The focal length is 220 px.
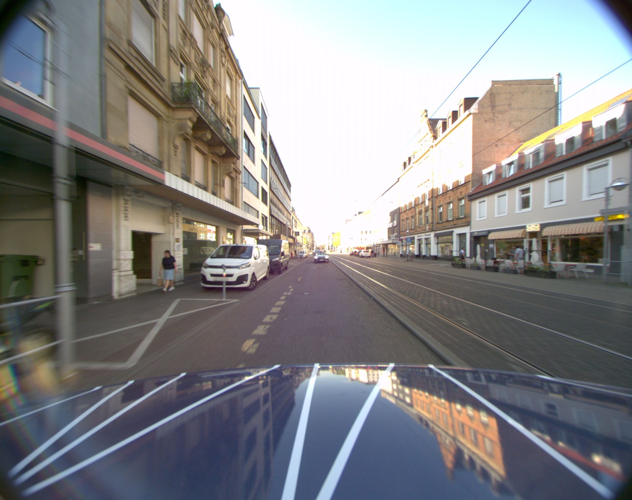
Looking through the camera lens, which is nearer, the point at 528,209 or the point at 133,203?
the point at 133,203

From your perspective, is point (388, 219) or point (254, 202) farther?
point (388, 219)

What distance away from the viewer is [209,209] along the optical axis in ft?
34.7

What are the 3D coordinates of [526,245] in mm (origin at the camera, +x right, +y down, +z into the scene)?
(16347, -501, 17343)

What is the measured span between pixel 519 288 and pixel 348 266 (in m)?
12.7

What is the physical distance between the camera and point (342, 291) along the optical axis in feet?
28.8

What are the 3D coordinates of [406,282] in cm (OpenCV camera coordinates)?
(426, 144, 1059)

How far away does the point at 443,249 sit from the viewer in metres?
33.9

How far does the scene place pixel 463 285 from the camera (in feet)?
31.3

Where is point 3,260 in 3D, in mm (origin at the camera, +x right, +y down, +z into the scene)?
(-9171, 223, 6486)

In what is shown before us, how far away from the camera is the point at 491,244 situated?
2125cm

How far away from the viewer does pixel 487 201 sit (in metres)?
21.8

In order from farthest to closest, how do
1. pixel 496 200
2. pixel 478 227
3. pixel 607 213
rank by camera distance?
pixel 478 227 > pixel 496 200 > pixel 607 213

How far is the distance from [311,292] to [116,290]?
6.36m

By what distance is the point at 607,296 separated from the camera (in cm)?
788

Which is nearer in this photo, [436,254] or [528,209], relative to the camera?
[528,209]

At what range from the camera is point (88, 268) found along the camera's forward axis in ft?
20.1

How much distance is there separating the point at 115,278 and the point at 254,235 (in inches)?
623

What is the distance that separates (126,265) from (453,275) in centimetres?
1642

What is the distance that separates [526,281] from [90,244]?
18.2 m

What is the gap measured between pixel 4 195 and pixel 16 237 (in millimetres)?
1622

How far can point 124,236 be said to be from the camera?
731 centimetres

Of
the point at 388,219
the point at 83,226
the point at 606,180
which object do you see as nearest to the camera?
the point at 83,226
